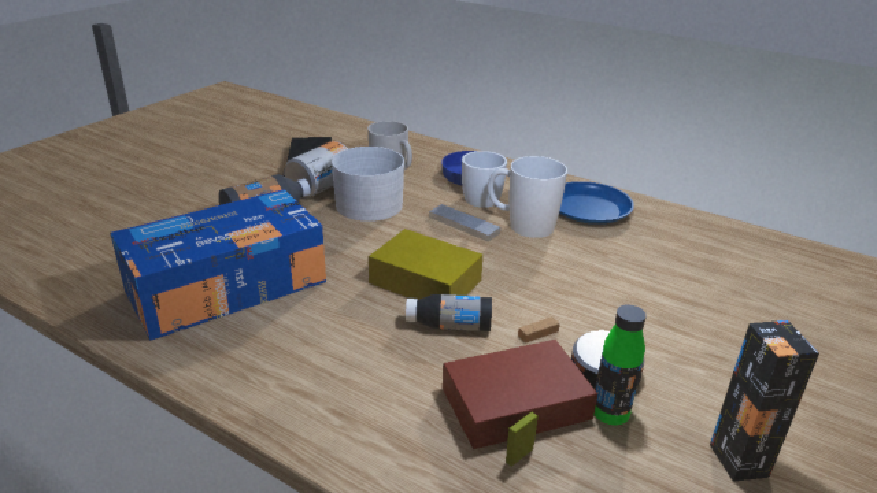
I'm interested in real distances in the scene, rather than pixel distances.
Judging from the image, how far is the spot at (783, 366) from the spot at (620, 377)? 16.4 cm
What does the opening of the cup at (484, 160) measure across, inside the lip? 7.1 cm
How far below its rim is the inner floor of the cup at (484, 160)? 7.5 cm
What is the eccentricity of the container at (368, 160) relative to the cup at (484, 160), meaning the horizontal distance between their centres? 20.1 cm
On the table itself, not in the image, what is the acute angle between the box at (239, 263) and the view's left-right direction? 35°
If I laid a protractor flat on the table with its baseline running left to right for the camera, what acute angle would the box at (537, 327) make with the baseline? 29°
